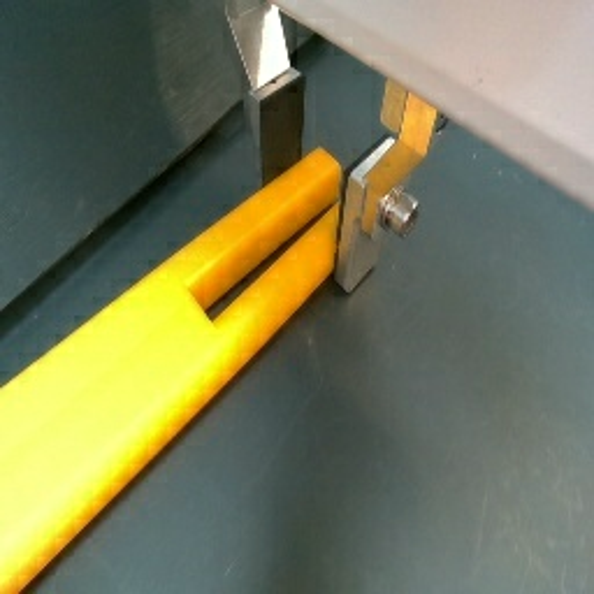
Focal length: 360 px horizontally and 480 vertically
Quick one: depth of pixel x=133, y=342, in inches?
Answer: 4.5
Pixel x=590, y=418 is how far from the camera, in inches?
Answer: 4.6
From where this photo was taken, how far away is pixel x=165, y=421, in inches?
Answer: 4.2
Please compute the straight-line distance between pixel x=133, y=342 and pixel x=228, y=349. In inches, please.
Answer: 1.2
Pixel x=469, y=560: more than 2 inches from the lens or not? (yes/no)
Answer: yes
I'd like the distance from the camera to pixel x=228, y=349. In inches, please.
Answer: 4.7
